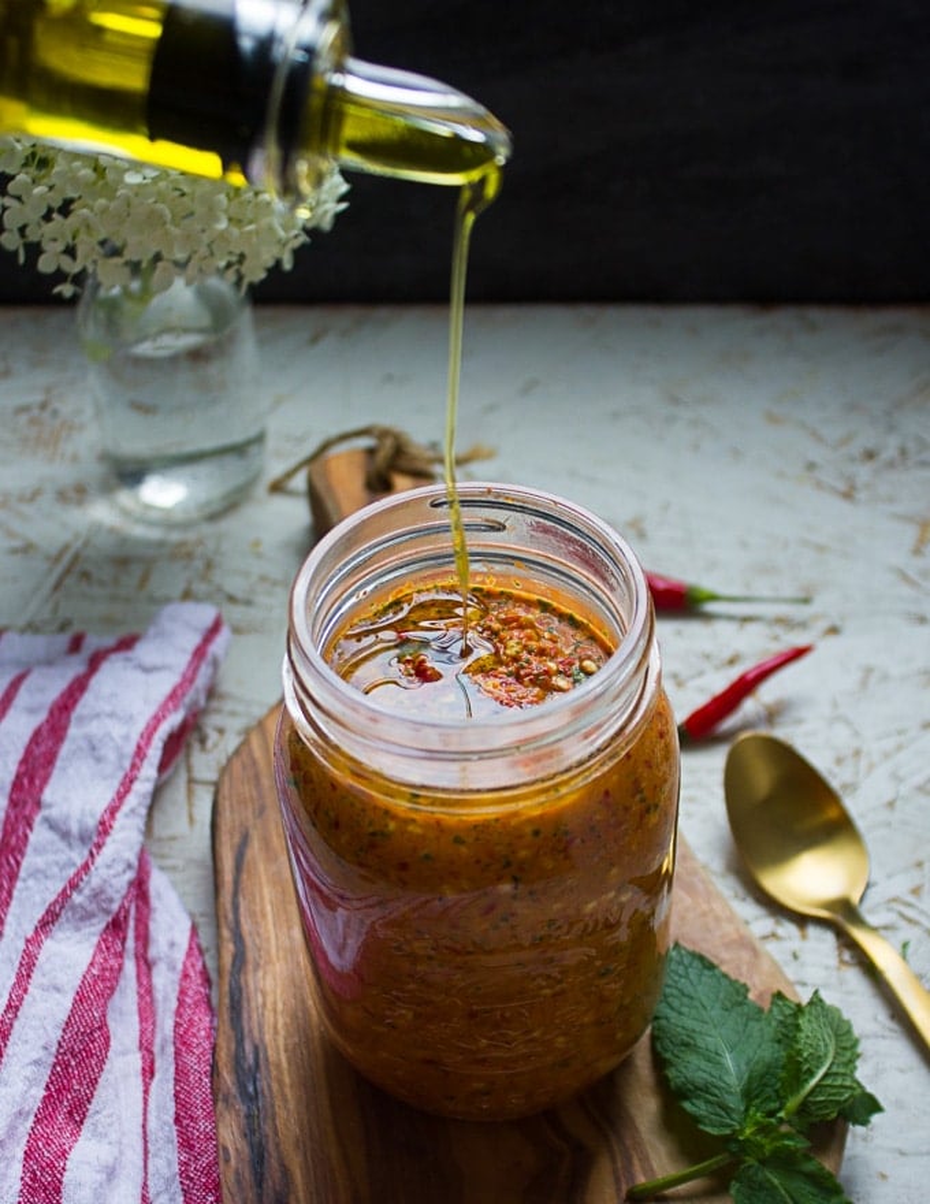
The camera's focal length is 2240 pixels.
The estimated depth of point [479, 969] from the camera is 45.0 cm.
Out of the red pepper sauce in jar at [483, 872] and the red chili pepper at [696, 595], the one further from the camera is the red chili pepper.
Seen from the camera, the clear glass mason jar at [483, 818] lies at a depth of 43.8 cm.
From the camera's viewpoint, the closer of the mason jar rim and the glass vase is the mason jar rim.
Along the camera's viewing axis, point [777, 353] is 76.0 cm out.
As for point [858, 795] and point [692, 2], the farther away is point [692, 2].
